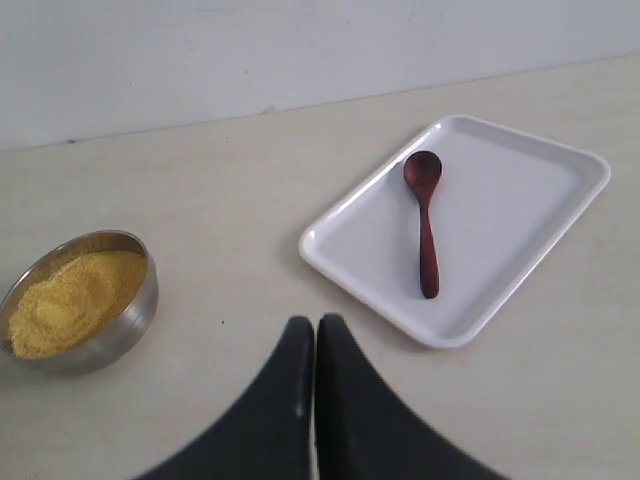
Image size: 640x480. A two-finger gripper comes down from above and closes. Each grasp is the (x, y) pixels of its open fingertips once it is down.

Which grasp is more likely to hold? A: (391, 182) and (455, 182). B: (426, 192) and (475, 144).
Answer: A

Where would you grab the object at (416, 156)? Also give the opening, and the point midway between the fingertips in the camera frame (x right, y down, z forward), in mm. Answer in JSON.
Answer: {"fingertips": [[404, 204], [440, 205]], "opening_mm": 36, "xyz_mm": [103, -14, 491]}

